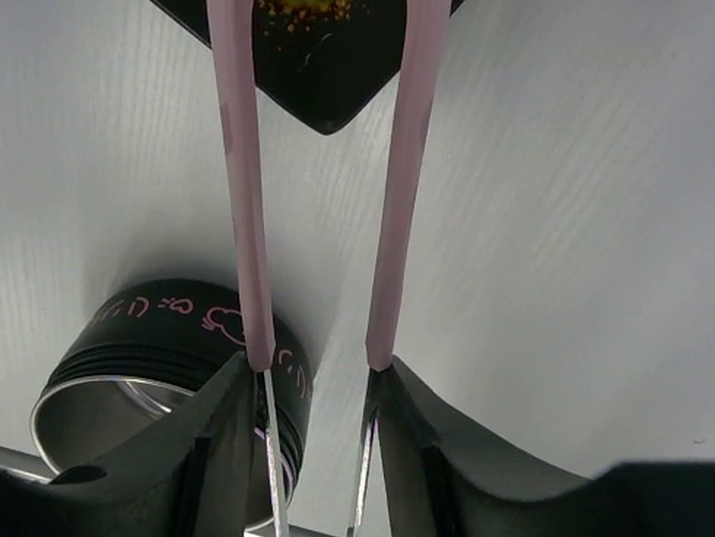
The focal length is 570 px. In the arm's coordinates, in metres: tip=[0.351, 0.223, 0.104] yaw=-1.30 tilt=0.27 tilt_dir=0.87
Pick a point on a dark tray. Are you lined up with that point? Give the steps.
Dark tray: pixel (327, 18)
Spot straight below the gripper: (354, 190)
Error right in the picture ≈ -0.008 m
Error up in the picture ≈ 0.066 m
Picture right, in the arm's axes = (cos(yaw), sin(yaw)) = (cos(-1.30), sin(-1.30)) = (0.267, -0.964)
Picture up, in the arm's axes = (-sin(yaw), cos(yaw)) = (0.964, 0.267)
Move = error right × picture right + error up × picture up = -0.008 × (0.267, -0.964) + 0.066 × (0.964, 0.267) = (0.061, 0.025) m
Goal = tip + move = (0.351, 0.223) + (0.061, 0.025) = (0.412, 0.248) m
Length of the move = √(0.061² + 0.025²) = 0.066 m
Lined up (within 0.02 m)? 0.066 ≥ 0.02, so no
